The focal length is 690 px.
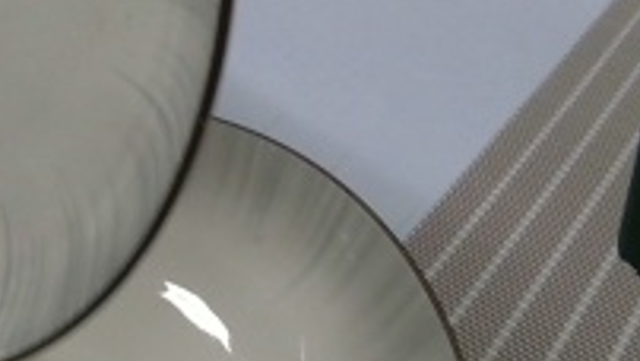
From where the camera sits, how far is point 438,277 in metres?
0.213

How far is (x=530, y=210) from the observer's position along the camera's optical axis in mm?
231

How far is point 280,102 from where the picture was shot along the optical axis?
0.847 feet

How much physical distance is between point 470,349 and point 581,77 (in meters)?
0.132

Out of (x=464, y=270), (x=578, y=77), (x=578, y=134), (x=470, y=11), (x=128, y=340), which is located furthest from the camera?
(x=470, y=11)

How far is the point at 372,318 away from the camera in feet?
0.552

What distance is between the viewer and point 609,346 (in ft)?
0.662

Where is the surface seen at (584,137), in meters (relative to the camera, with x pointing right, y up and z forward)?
(0.093, 0.016, 0.255)

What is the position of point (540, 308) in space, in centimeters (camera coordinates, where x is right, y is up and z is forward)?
(6.1, -3.6, 20.8)

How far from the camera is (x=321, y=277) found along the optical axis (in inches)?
7.09

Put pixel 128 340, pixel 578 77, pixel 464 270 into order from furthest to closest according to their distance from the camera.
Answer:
pixel 578 77
pixel 464 270
pixel 128 340

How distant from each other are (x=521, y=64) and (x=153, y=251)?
0.167 metres

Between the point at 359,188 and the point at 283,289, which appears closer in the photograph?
the point at 283,289

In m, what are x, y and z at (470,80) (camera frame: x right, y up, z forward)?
(0.057, 0.039, 0.273)

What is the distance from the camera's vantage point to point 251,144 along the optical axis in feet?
0.616

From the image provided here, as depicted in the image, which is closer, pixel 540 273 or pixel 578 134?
pixel 540 273

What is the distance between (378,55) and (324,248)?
0.123m

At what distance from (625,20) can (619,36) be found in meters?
0.014

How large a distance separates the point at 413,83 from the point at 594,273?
0.094m

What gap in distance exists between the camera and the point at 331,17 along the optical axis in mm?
296

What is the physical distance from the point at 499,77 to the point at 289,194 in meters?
0.127

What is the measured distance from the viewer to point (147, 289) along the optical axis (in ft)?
0.629

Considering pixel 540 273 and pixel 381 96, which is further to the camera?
pixel 381 96
